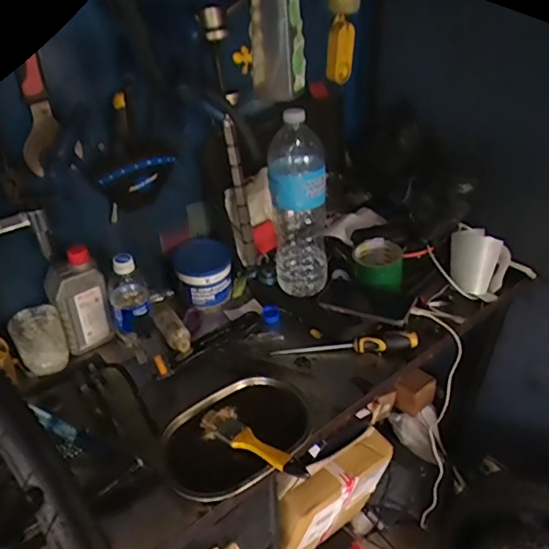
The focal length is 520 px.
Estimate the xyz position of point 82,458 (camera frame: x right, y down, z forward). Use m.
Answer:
(-0.258, 0.246, 0.700)

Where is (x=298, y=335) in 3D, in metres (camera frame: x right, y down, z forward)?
(0.040, 0.104, 0.886)

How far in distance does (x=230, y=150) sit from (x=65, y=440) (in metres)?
0.498

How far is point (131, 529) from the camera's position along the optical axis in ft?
2.096

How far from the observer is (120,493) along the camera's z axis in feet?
2.179

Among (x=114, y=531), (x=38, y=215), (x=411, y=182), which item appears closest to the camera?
(x=114, y=531)

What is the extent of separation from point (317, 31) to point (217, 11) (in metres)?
0.268

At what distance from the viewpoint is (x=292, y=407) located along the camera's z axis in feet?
2.484

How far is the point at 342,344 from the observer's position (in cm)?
86.5

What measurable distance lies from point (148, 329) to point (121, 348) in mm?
172

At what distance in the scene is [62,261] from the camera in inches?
31.44

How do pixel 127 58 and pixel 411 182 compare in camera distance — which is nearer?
pixel 127 58

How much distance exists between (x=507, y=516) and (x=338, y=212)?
70.9 centimetres

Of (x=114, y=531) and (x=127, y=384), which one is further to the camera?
(x=127, y=384)

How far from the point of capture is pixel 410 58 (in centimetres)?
98.3

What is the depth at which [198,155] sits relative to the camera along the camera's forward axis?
34.33 inches

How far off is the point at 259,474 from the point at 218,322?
0.330 m

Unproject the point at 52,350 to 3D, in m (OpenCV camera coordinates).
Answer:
(-0.344, 0.117, 0.809)

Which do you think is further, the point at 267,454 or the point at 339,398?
the point at 339,398

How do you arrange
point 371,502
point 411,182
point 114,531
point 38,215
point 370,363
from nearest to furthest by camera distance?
point 114,531
point 38,215
point 370,363
point 411,182
point 371,502

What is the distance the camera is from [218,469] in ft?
2.270

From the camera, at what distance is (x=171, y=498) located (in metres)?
0.658

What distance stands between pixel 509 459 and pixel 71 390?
1005 mm
